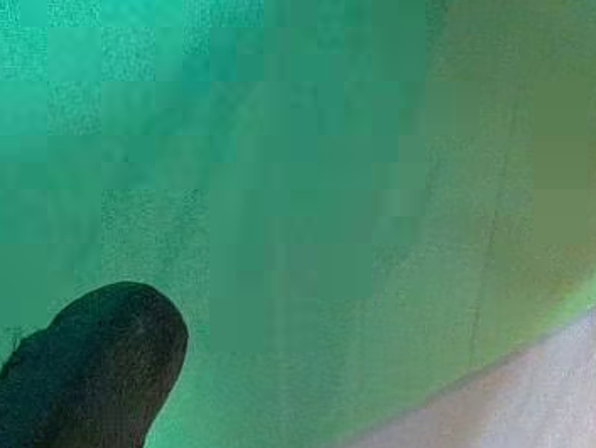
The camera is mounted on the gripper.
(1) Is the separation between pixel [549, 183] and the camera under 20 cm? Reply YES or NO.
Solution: NO.
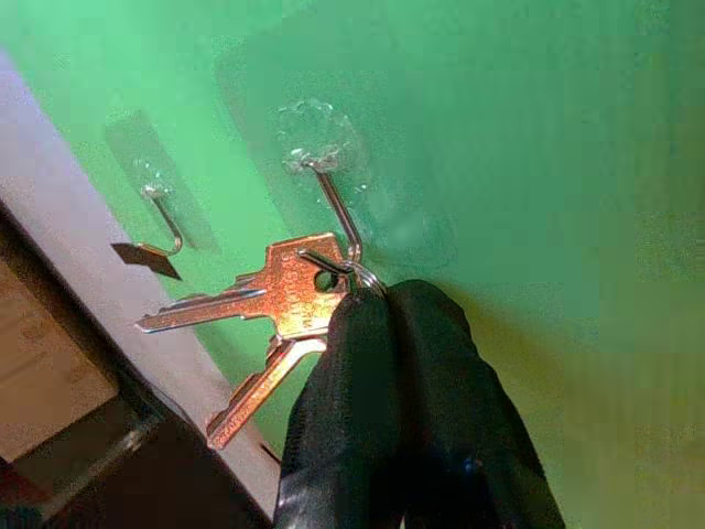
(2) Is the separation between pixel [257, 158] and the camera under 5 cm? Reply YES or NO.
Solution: NO.
